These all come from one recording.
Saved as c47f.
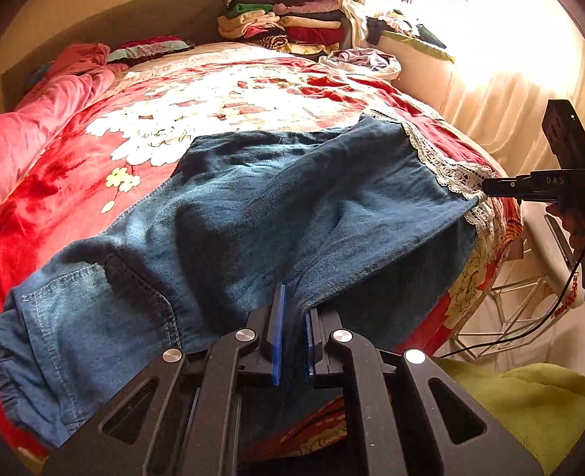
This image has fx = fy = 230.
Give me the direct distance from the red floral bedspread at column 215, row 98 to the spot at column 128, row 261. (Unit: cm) 32.1 cm.
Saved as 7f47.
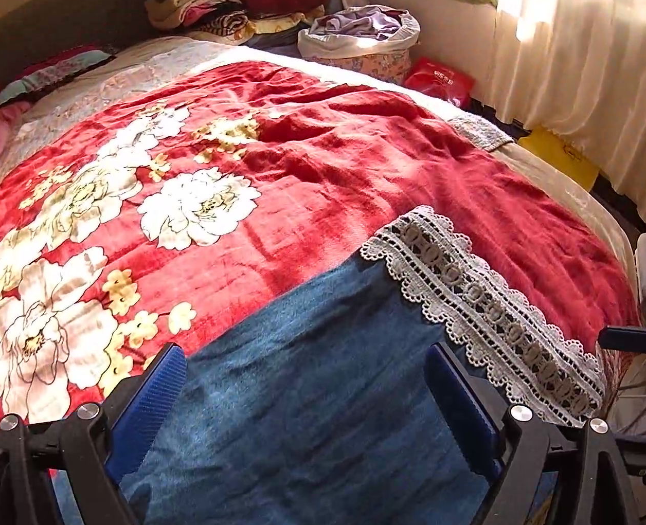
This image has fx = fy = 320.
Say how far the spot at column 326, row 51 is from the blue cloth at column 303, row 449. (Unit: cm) 151.0 cm.
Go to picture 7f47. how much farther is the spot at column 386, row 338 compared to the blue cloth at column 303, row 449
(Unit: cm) 3.7 cm.
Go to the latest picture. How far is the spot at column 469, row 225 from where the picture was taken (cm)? 24.2 cm.
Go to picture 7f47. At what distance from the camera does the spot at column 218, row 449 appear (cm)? 13.2 cm.
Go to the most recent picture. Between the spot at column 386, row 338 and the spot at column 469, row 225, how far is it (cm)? 13.0 cm.
